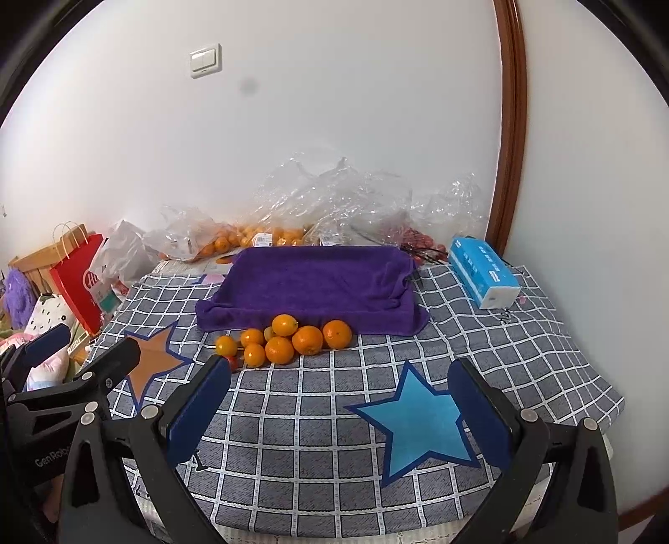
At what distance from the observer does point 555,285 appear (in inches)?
17.42

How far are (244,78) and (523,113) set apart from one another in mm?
710

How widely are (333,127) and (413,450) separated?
644mm

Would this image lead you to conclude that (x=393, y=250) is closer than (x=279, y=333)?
No

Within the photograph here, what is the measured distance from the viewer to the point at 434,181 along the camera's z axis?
612 mm

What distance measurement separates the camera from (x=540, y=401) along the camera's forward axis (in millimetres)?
250

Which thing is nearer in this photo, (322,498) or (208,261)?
(322,498)

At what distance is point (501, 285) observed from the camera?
1.248ft

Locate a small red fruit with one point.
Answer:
[232, 362]

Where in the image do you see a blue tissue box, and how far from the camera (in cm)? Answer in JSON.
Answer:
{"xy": [483, 272], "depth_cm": 40.4}

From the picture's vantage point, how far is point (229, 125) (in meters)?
0.513

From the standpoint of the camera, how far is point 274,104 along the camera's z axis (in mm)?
494

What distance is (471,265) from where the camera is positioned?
1.416ft

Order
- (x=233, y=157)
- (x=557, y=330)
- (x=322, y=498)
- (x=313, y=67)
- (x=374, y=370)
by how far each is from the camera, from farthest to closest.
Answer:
(x=233, y=157)
(x=313, y=67)
(x=557, y=330)
(x=374, y=370)
(x=322, y=498)

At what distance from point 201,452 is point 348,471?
0.564 ft

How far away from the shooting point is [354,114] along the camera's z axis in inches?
20.36

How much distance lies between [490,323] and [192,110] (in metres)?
0.821

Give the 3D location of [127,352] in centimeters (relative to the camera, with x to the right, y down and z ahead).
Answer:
(-11.8, 3.8, 10.4)

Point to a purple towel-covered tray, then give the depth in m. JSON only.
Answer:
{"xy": [313, 280], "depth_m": 0.494}

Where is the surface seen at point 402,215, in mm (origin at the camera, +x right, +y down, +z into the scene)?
(126, -140, 502)
